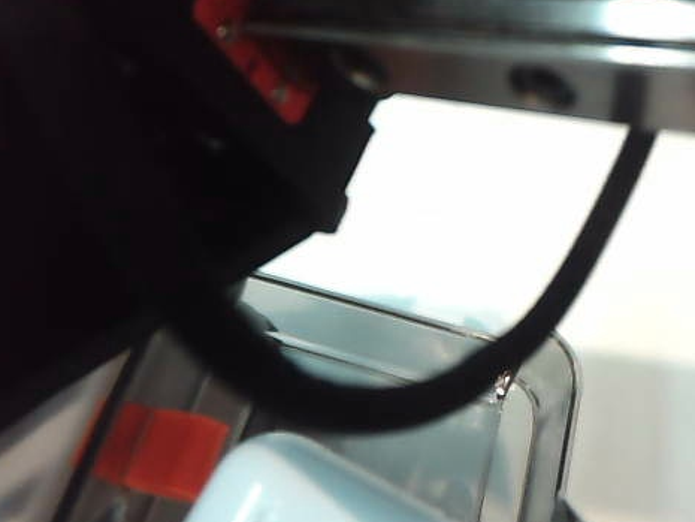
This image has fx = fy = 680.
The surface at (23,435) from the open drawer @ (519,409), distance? ~18.8 cm
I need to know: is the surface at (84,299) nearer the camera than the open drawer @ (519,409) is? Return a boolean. true
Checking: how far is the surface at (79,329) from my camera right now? ~9.2 cm
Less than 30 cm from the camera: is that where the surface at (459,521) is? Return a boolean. true
